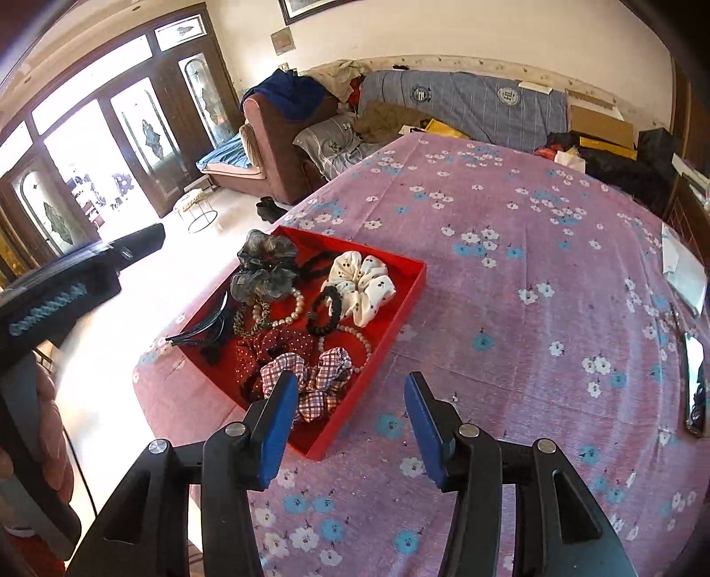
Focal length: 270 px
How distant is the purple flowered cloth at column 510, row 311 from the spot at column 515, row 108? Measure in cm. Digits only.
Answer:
149.8
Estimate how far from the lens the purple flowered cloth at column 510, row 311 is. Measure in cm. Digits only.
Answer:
27.9
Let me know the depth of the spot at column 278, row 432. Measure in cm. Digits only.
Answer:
8.7
